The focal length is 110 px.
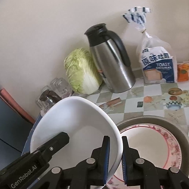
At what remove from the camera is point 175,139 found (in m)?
0.177

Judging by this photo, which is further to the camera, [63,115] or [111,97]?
[111,97]

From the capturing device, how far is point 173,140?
0.182m

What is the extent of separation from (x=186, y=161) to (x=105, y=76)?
0.381 m

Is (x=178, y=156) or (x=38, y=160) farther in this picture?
(x=178, y=156)

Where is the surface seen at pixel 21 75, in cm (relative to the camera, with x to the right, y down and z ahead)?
(-67.5, -19.4, 87.1)

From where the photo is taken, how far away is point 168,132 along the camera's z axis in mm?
200

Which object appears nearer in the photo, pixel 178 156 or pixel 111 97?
pixel 178 156

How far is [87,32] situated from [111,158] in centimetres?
37.3

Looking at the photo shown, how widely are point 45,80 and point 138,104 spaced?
71.9 centimetres

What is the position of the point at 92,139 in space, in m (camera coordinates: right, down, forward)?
(-0.003, 0.059, 0.142)

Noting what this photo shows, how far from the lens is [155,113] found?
1.008 feet

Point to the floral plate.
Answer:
(150,143)

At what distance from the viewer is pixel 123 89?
44.7 cm

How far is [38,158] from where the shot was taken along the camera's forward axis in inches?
3.31

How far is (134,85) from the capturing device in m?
0.445

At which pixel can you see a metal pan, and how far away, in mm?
(185, 136), 168 mm

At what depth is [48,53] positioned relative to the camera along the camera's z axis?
2.084 feet

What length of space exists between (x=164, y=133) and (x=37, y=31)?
0.773m
